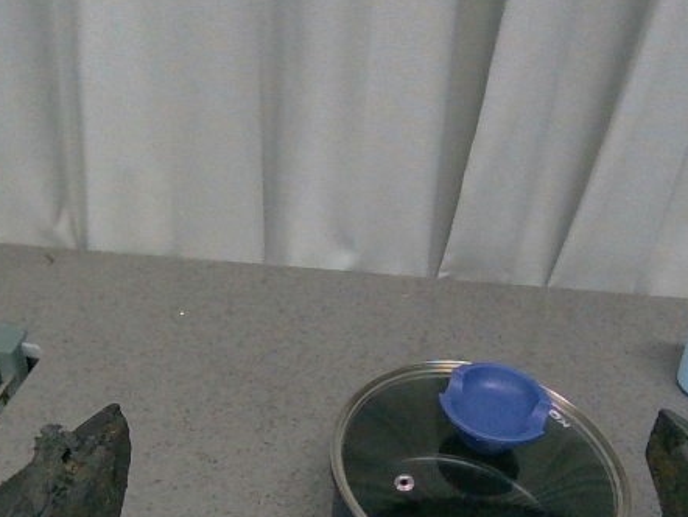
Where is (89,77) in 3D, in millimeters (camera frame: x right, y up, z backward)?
(-252, 179, -623)

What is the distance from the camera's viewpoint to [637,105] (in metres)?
0.596

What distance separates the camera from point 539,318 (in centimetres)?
65.7

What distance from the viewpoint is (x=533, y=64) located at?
1.905 feet

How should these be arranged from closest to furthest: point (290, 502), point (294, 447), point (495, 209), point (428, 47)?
point (290, 502) < point (294, 447) < point (428, 47) < point (495, 209)

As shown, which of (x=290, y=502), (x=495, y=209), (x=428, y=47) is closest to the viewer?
(x=290, y=502)

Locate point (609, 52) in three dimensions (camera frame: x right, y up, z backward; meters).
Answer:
(0.249, 0.193, -0.607)

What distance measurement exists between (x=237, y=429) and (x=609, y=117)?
469mm

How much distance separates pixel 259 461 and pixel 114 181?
381 mm

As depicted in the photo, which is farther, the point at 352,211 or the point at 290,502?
the point at 352,211

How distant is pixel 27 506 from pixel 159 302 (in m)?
0.572

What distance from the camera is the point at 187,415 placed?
1.594 ft

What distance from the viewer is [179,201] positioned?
0.682 metres

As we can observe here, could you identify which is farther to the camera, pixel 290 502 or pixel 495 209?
pixel 495 209

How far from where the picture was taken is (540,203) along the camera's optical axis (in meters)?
0.678

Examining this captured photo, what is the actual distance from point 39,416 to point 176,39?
36.1cm

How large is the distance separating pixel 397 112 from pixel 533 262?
0.776 feet

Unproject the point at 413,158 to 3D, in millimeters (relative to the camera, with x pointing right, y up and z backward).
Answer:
(69, 100, -639)

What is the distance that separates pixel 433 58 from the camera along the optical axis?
23.19 inches

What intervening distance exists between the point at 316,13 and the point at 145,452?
1.364 feet

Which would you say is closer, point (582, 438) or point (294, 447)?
point (582, 438)

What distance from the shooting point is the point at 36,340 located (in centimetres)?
56.0

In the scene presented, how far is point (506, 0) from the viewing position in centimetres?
57.3
